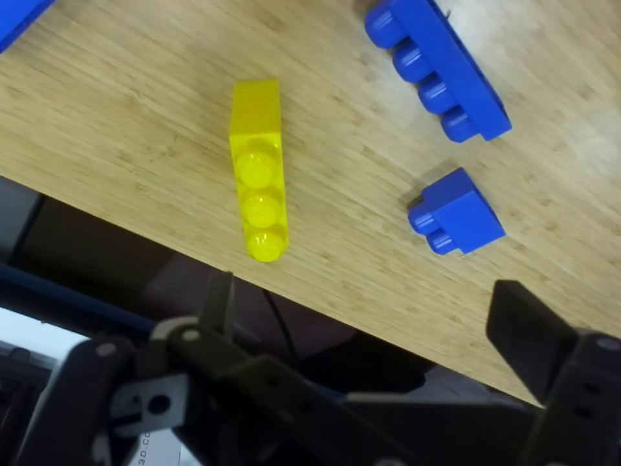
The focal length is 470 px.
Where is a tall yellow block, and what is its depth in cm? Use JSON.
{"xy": [259, 172], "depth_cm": 27.6}
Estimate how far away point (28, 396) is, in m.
0.487
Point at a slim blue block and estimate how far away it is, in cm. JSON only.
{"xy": [440, 72], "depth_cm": 29.7}
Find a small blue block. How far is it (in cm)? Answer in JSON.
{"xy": [460, 210], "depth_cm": 37.9}
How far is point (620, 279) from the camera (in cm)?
48.5
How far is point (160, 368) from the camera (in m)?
0.110
